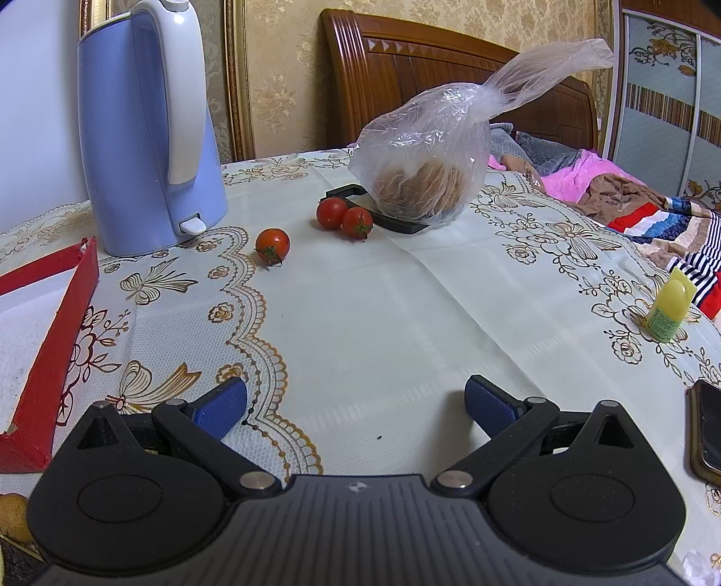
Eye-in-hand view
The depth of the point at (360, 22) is 70.8 cm.
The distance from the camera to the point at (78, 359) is 16.1 cm.
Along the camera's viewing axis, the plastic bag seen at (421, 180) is 24.7 cm out.
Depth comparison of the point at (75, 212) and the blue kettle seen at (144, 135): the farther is the point at (75, 212).
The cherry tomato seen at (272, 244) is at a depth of 23.6 cm.
